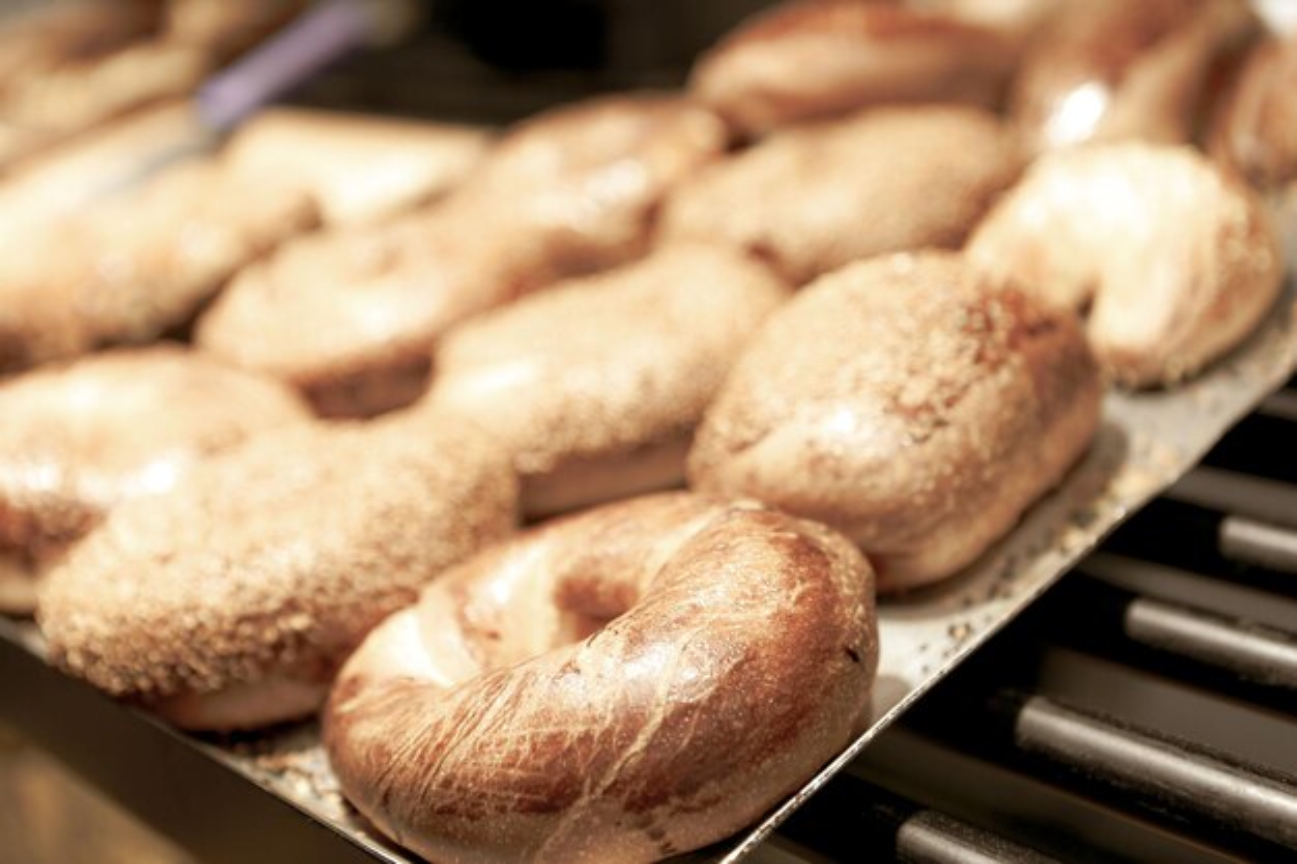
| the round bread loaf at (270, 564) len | 10.5 cm |
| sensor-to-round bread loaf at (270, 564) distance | 44.4 cm |
